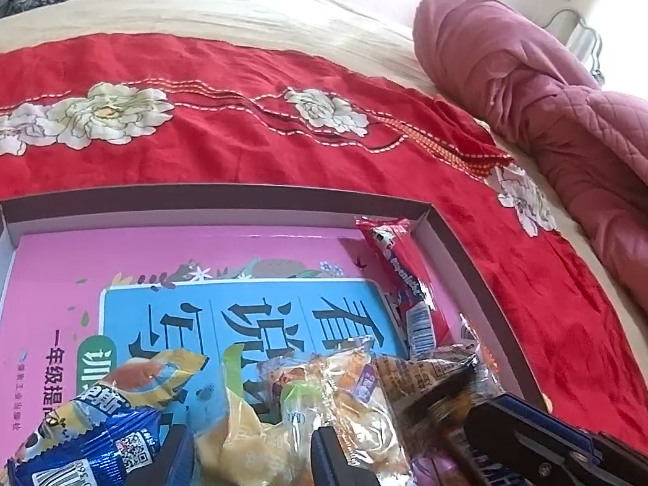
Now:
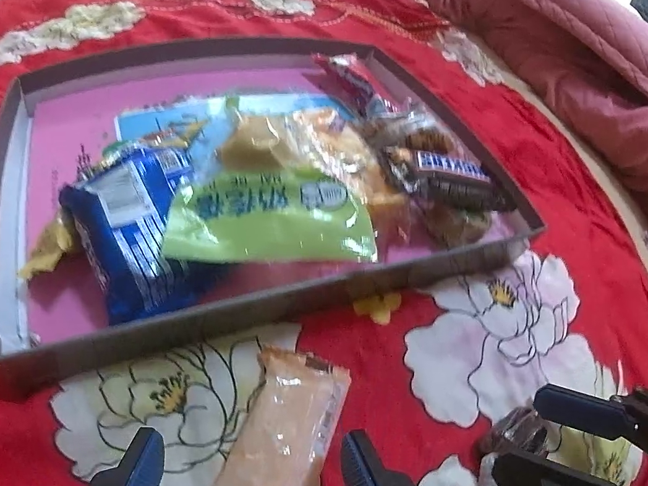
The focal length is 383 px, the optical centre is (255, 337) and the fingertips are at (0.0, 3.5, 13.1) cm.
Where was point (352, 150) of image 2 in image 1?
[374, 428]
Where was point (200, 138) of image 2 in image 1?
[185, 398]
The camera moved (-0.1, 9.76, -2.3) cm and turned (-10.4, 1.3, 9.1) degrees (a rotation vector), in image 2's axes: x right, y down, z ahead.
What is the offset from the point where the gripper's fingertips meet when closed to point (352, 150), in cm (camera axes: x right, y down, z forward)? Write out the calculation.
Same point in image 1: (374, 428)
Lens distortion: too large to triangulate
Estimated depth ≈ 17.2 cm
Right of the camera ≈ 4.9 cm
Down from the camera ≈ -9.5 cm
From the fingertips = (right, down, depth) − fingertips = (4.9, -9.5, 17.2) − (0.0, 3.5, 13.1) = (4.9, -13.0, 4.1) cm
Would the fingertips close on that exact spot? no
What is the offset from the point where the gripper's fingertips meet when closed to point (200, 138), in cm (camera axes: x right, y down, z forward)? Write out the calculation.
Same point in image 1: (185, 398)
Lens distortion: too large to triangulate
Estimated depth ≈ 16.2 cm
Right of the camera ≈ -2.6 cm
Down from the camera ≈ -9.4 cm
From the fingertips = (right, down, depth) − fingertips = (-2.6, -9.4, 16.2) − (0.0, 3.5, 13.1) = (-2.6, -12.9, 3.1) cm
Would the fingertips close on that exact spot? no
